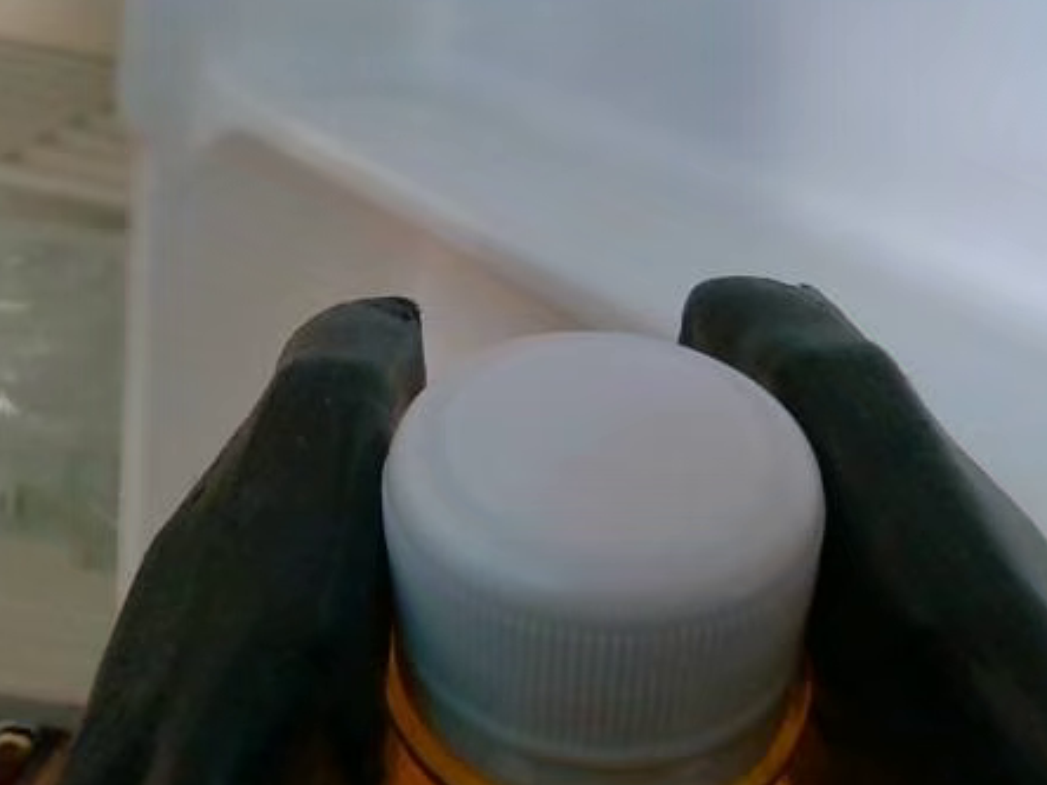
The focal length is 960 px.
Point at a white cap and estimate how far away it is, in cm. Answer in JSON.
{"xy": [604, 500], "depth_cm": 6.0}
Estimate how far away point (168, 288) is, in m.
0.230
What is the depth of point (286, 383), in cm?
7.2
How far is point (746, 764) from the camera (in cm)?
6.2
